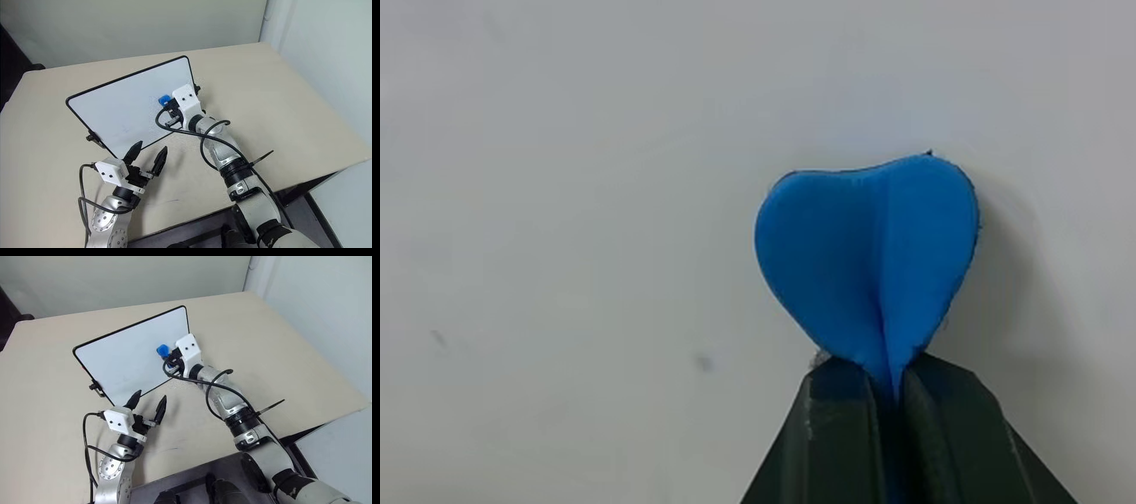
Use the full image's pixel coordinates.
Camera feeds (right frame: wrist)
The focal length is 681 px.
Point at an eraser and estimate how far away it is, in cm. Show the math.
Pixel: (866, 260)
Endpoints: (772, 191), (951, 300)
Apparent size = √((951 - 772)² + (300 - 191)²) = 210 px
Physical size ≈ 2.8 cm
Depth = focal length · physical size / apparent size = 681 · 2.8 / 210 = 9.1 cm
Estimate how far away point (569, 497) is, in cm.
14.0
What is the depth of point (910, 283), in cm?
9.1
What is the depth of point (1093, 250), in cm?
9.9
